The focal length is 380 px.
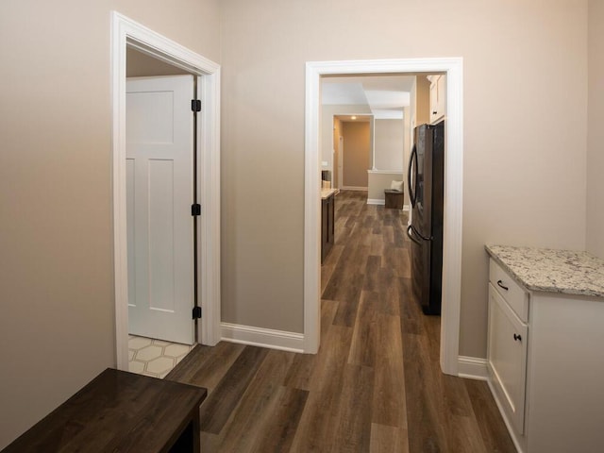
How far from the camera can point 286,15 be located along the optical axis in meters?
2.57

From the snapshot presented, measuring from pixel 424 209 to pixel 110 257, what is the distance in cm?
248

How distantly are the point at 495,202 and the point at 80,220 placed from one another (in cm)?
221

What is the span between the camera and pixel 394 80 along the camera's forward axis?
21.5 ft

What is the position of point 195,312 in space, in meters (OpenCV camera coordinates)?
(-0.78, 0.64, 2.82)

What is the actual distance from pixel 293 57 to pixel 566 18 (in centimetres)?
161

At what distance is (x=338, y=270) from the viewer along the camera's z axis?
484cm

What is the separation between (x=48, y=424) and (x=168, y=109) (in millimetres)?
2004

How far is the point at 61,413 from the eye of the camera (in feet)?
4.45

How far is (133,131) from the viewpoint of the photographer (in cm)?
275

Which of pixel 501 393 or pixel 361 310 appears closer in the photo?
pixel 501 393

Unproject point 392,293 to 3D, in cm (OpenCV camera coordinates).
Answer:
(95, 70, 404)

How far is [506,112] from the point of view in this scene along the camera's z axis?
226 centimetres

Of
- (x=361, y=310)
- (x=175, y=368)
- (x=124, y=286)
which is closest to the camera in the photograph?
(x=124, y=286)

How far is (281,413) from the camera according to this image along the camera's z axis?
2.09 metres

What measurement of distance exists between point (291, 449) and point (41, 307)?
1252mm

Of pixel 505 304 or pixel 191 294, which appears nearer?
pixel 505 304

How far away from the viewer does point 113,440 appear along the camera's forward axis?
1.23 m

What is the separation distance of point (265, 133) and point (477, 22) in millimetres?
1466

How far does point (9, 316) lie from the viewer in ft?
4.18

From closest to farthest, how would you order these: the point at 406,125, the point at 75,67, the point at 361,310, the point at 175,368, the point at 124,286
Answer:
the point at 75,67
the point at 124,286
the point at 175,368
the point at 361,310
the point at 406,125

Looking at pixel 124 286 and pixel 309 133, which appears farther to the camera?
pixel 309 133

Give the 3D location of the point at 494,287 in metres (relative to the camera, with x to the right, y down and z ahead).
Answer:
(1.14, 0.36, 2.27)
